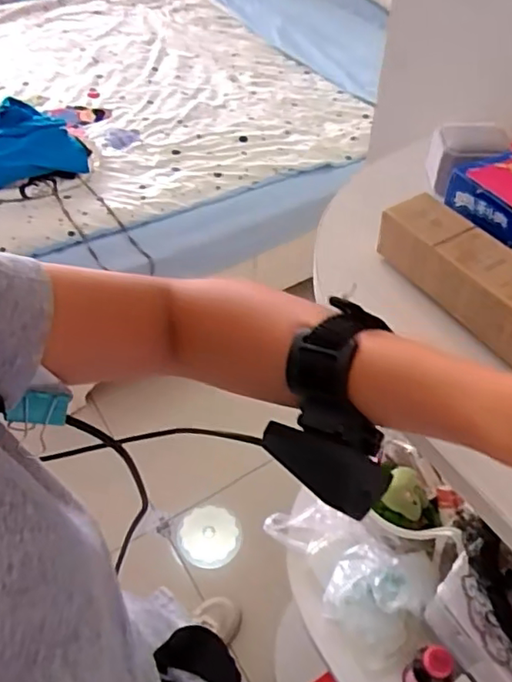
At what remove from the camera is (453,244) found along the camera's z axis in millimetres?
382

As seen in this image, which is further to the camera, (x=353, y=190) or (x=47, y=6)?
(x=47, y=6)

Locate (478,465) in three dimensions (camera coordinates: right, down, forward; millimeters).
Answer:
(119, 66, 324)

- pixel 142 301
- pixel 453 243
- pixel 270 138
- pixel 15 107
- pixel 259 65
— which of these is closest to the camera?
pixel 142 301

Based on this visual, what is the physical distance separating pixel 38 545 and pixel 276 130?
1707 millimetres

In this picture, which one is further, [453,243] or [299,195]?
[299,195]

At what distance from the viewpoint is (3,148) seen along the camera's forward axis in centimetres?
147.8

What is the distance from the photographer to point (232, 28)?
235.3cm

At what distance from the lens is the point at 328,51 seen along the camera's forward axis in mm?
2256

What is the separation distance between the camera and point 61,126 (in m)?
1.558

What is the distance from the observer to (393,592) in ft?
2.343

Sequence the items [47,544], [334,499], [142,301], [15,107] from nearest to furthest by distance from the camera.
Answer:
[47,544], [334,499], [142,301], [15,107]

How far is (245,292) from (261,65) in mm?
2028

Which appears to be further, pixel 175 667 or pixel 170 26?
pixel 170 26

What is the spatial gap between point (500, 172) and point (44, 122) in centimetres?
141.1

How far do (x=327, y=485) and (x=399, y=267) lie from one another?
7.53 inches

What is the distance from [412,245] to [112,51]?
2.139 metres

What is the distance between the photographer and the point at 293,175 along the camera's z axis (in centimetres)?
163.4

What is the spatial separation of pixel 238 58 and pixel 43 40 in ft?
2.551

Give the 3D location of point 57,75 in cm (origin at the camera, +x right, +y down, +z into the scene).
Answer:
(-70.8, -94.9, 205.5)

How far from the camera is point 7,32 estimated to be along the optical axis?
7.587 ft

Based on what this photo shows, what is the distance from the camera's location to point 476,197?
414 mm

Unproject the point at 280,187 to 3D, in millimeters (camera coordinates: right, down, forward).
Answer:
(66, -415, 1587)
